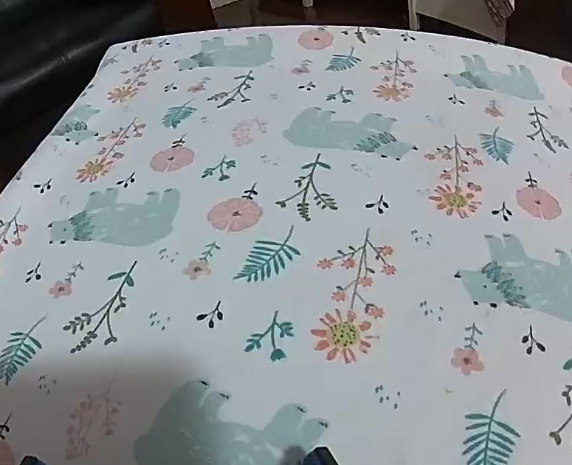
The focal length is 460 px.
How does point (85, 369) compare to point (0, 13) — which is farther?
point (0, 13)

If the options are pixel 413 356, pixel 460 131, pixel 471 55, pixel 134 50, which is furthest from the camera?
pixel 134 50

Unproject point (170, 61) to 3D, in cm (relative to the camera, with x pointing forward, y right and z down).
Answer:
(31.0, -7.5, -12.8)

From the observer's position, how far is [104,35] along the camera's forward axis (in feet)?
3.280

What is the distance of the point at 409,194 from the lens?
0.198m

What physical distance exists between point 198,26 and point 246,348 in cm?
121.3

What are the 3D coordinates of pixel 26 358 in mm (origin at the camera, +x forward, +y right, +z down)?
(152, -101, 46)

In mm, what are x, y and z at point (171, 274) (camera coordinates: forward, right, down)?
(176, -45, 17)

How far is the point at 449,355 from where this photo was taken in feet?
0.464

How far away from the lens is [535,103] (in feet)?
0.819

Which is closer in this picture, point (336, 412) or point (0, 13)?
point (336, 412)

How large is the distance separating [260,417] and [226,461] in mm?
17

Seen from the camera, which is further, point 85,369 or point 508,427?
point 85,369

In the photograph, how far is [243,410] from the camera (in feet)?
0.435

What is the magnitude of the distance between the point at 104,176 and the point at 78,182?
0.049 feet

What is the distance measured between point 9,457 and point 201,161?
0.535 feet

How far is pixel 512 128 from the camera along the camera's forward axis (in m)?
0.231

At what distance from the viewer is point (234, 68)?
0.294 m

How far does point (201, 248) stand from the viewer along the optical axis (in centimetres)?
18.5

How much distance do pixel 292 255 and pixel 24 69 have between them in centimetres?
103.3

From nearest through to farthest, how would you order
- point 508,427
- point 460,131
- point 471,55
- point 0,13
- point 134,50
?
1. point 508,427
2. point 460,131
3. point 471,55
4. point 134,50
5. point 0,13

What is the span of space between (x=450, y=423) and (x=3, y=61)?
121.2 centimetres

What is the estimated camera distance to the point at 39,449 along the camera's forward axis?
0.124m
